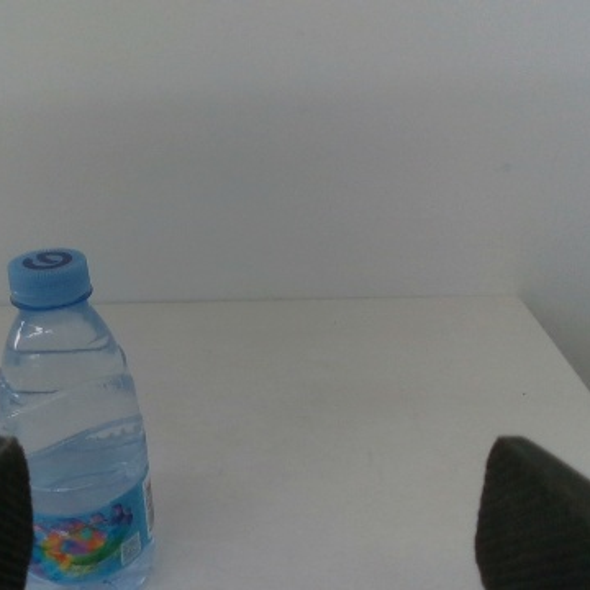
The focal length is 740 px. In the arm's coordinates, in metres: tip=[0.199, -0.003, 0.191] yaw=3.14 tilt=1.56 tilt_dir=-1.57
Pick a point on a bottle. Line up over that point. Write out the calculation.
Bottle: pixel (69, 430)
Going straight down, the gripper lands: below the picture
Gap right in the picture ≈ -0.071 m
Gap up in the picture ≈ 0.170 m
Picture right, in the arm's axes = (cos(yaw), sin(yaw)) = (cos(3.14), sin(3.14)) = (-1.000, 0.002)
Picture up, in the arm's axes = (-sin(yaw), cos(yaw)) = (-0.002, -1.000)
Move = gap right × picture right + gap up × picture up = -0.071 × (-1.000, 0.002) + 0.170 × (-0.002, -1.000) = (0.071, -0.170) m
Target = tip + move = (0.199, -0.003) + (0.071, -0.170) = (0.270, -0.173) m
Distance to move = √(0.071² + (-0.170)²) = 0.184 m
Lined up to begin with (within 0.02 m)? 0.184 ≥ 0.02, so no
